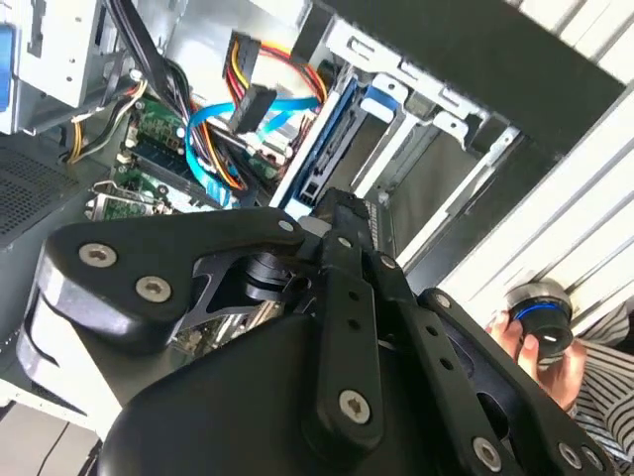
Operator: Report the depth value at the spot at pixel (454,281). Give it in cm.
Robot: 43.9 cm
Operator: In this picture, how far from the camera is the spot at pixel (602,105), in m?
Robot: 0.164 m
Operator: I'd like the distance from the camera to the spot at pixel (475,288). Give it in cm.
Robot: 44.0 cm
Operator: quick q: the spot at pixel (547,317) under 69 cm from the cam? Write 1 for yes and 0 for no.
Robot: 1
